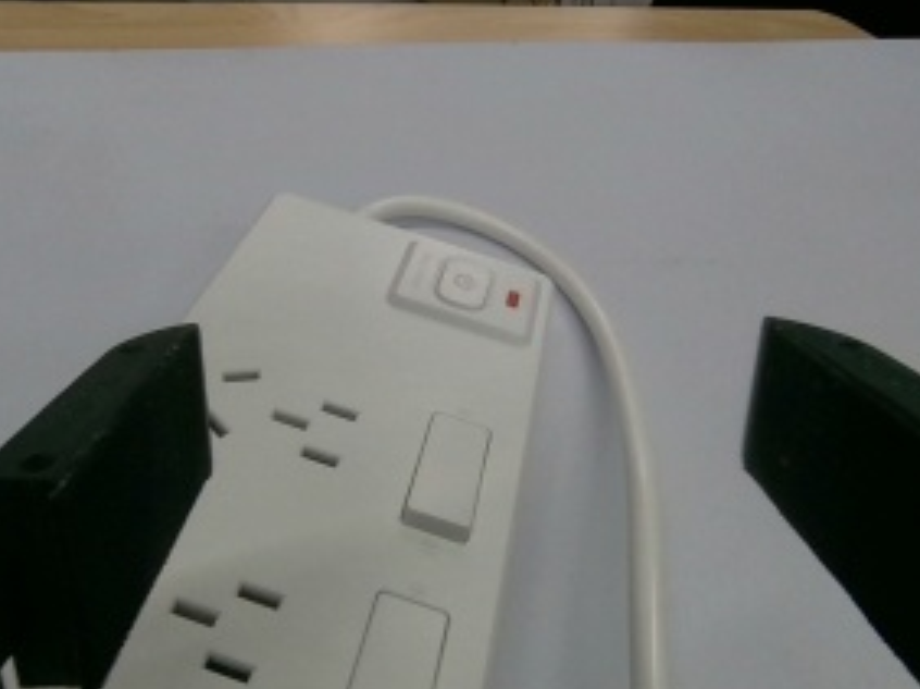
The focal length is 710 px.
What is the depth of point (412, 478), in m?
0.148
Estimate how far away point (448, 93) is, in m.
0.323
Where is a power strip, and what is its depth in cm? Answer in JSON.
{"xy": [321, 612], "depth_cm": 12.5}
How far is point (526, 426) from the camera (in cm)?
16.4
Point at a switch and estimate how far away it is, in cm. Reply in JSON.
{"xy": [442, 507], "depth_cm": 14.2}
